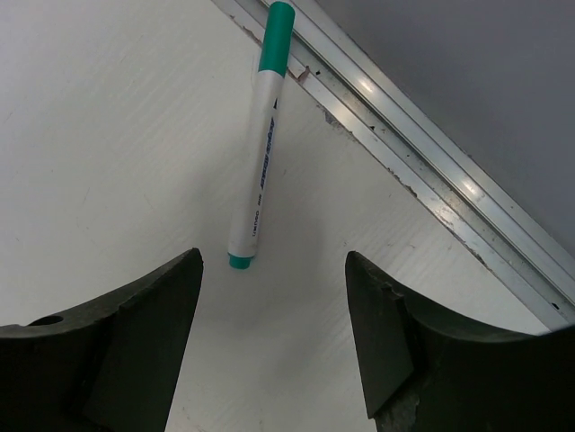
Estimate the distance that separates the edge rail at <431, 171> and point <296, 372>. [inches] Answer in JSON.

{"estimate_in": 5.0}

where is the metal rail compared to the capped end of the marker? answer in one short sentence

the metal rail runs under the capped end of the marker.

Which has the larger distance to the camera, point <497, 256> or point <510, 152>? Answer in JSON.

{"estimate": "point <497, 256>"}

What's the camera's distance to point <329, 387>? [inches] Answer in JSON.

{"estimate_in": 7.4}

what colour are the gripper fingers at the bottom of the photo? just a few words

black or very dark

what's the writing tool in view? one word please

marker

